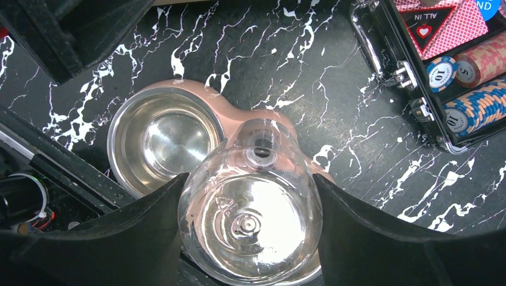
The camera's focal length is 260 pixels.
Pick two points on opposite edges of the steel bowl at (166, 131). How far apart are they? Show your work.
Physical size ≈ 12.7 cm
Opposite edges: (109, 160), (209, 108)
Size in the image = √((209 − 109)² + (160 − 108)²) = 113 px
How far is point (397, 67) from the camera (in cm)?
28.0
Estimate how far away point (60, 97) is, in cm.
33.7
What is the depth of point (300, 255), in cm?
11.4
